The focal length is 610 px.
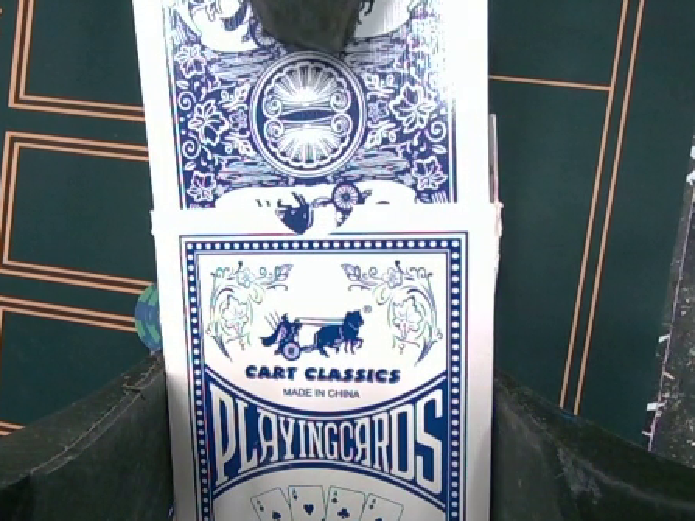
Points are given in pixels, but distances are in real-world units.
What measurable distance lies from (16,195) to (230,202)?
273mm

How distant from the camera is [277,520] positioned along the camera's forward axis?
0.372ft

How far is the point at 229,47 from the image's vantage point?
11.3 centimetres

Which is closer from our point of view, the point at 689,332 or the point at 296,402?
the point at 296,402

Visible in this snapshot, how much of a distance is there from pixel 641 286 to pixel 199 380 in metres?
0.248

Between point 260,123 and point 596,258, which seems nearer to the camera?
point 260,123

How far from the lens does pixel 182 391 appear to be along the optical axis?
0.389 ft

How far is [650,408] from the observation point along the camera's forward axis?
0.297 meters

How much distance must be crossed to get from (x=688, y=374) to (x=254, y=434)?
28.2 cm

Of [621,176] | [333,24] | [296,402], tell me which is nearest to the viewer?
[333,24]

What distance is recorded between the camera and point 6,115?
0.334 m

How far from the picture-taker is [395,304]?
0.366 ft

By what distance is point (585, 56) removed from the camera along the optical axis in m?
0.300

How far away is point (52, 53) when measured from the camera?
0.331 meters

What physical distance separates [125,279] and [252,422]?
0.254m

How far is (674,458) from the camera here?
11.76 inches

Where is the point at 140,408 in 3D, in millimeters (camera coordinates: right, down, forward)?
(-36, 26, 104)

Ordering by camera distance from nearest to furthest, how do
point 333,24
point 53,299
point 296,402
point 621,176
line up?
point 333,24
point 296,402
point 621,176
point 53,299

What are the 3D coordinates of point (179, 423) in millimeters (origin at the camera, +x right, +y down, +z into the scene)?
(-33, 32, 119)

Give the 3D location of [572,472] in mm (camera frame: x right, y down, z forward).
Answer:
(28, 26, 74)

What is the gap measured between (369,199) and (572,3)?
0.800ft

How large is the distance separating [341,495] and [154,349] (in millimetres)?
217
